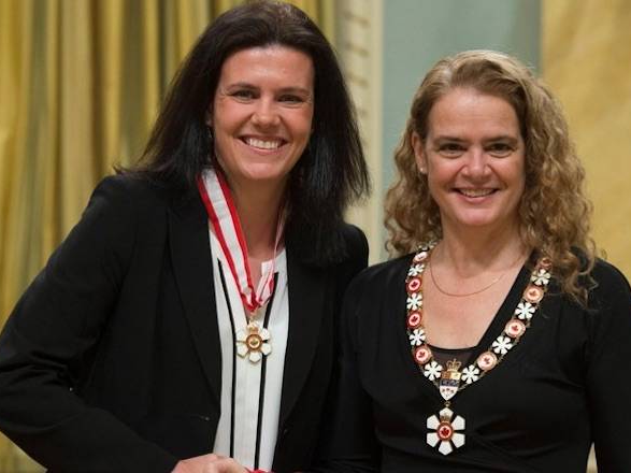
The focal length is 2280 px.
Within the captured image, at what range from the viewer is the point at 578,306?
4003 millimetres

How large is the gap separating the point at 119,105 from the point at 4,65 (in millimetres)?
350

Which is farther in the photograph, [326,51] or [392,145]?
[392,145]

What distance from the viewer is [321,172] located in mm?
4694

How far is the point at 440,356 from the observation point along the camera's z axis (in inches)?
163

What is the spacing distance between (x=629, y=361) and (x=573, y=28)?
262 centimetres

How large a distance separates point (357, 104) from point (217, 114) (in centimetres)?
207

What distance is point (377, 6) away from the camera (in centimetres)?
652

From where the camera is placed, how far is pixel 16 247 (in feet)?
20.2

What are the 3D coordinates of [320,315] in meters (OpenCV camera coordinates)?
(0.01, 0.16, 4.52)

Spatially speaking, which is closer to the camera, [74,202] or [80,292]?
[80,292]

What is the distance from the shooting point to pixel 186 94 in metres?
4.46

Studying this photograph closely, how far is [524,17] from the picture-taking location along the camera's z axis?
665 centimetres

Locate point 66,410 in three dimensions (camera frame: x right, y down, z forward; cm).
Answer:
(-45, 31, 407)

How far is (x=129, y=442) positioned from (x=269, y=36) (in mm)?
844

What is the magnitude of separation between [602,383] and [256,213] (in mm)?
926

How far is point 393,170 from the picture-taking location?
6571 millimetres

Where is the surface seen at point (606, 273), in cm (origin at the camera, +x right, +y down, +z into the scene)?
(52, 7, 404)

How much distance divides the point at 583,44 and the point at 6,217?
5.58 feet

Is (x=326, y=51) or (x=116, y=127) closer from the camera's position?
(x=326, y=51)

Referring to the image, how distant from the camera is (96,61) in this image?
6.29 meters
